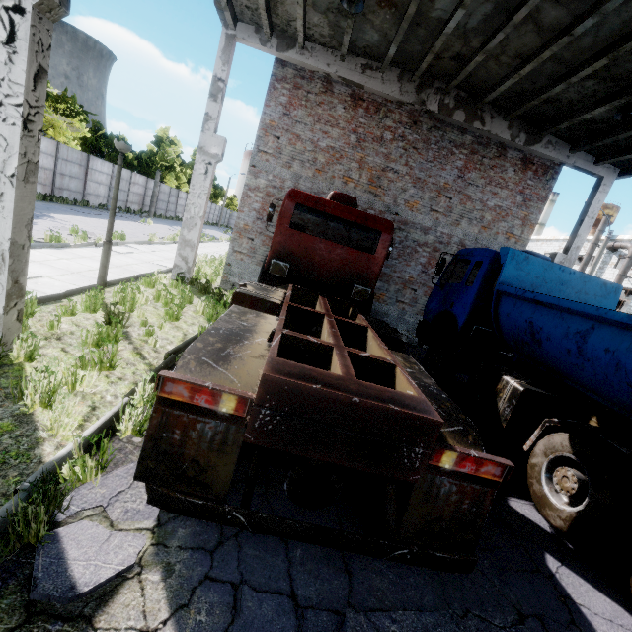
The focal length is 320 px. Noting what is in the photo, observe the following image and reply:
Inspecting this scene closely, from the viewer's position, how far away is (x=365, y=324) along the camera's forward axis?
504cm

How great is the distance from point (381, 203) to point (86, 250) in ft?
34.6

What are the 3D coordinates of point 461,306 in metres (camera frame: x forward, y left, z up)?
(7.75, -3.57, 0.23)

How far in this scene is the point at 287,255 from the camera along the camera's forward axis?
784cm

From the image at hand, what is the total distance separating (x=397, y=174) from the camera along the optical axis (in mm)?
11117

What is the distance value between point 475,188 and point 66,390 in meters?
12.8

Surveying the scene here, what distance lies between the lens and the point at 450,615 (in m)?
2.67

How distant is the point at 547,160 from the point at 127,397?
1437 centimetres

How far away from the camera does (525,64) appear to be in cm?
776

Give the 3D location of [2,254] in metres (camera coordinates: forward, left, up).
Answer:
(3.90, 3.87, 0.76)

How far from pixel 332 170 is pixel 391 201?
93.6 inches

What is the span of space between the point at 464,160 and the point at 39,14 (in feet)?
37.6

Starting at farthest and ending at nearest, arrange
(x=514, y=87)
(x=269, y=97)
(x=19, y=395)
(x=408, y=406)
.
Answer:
(x=269, y=97) > (x=514, y=87) > (x=19, y=395) > (x=408, y=406)

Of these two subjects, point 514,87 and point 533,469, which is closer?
point 533,469

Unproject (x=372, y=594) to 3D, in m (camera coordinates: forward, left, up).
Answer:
(2.67, -0.48, -2.36)

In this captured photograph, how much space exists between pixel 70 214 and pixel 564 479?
23268 millimetres

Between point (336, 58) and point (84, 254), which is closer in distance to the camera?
point (336, 58)

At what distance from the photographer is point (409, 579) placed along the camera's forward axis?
2910 millimetres

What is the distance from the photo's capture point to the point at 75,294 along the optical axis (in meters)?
6.93

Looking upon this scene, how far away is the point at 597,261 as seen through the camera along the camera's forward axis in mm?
20609

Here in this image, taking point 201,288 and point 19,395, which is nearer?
point 19,395

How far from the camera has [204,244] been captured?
24.2 m

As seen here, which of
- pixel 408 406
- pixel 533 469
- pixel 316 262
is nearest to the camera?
pixel 408 406
